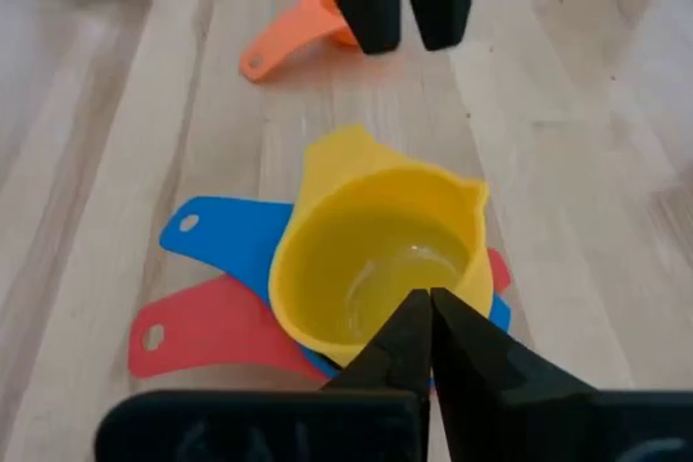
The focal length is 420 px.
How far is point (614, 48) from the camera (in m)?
0.36
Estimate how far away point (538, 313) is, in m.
0.22
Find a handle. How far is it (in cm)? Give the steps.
Pixel: (222, 329)
Edges: (227, 362), (228, 276)
Size in pixels = √((228 - 227)² + (362 - 276)²) = 86 px
Actual size ≈ 3.2 cm
Distance from the camera = focal length · actual size / size in pixels = 420 · 3.2 / 86 = 15.6 cm
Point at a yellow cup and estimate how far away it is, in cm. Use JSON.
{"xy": [385, 238], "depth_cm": 16.4}
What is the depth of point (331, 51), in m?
0.32
